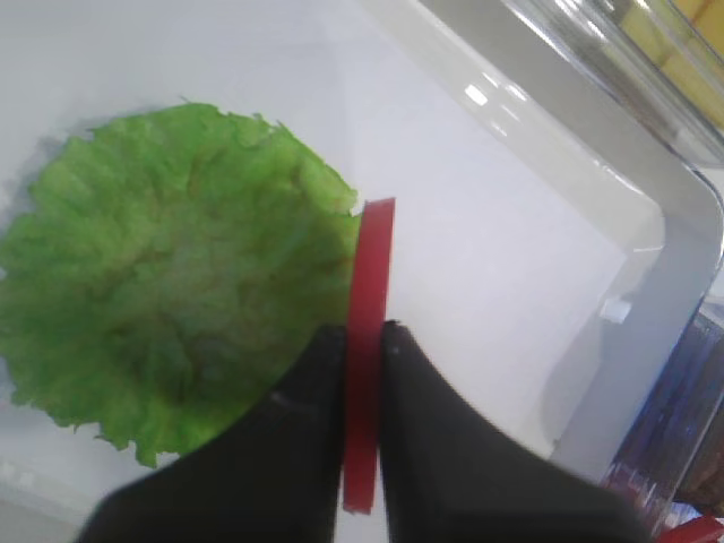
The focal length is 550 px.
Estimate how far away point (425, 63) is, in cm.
22.1
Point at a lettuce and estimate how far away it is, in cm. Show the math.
Pixel: (170, 306)
Opposite edges: (15, 402), (303, 144)
Span in the image = √((303 - 15)² + (402 - 144)²) = 387 px
Physical span ≈ 11.9 cm
Distance from the camera = focal length · physical span / span in the image = 550 · 11.9 / 387 = 16.9 cm
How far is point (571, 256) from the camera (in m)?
0.25
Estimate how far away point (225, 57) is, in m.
0.20
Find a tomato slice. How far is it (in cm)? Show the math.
Pixel: (369, 339)
Opposite edges: (353, 512), (376, 200)
Span in the image = √((376 - 353)² + (512 - 200)²) = 313 px
Physical span ≈ 7.1 cm
Distance from the camera = focal length · physical span / span in the image = 550 · 7.1 / 313 = 12.5 cm
